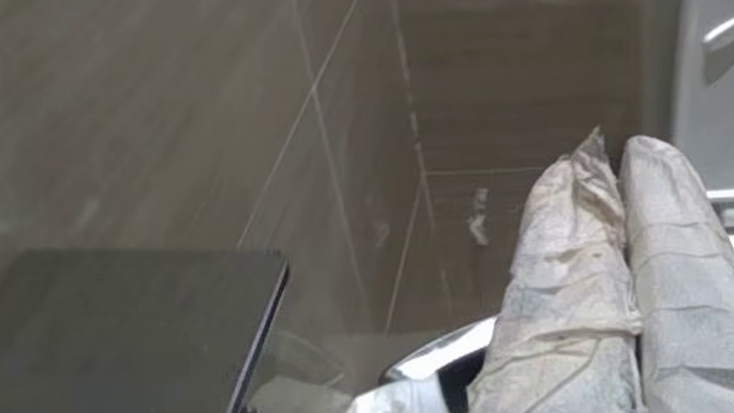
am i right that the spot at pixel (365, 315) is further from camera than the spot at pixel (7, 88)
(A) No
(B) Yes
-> B
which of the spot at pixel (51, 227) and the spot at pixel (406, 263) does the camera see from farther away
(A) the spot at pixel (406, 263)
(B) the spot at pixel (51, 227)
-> A
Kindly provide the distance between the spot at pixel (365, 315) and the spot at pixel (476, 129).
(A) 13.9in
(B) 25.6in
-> A
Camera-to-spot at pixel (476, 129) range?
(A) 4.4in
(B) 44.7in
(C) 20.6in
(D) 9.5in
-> B
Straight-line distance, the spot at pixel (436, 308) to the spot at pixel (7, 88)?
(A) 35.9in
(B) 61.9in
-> A
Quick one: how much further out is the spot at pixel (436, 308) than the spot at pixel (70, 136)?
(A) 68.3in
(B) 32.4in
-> B
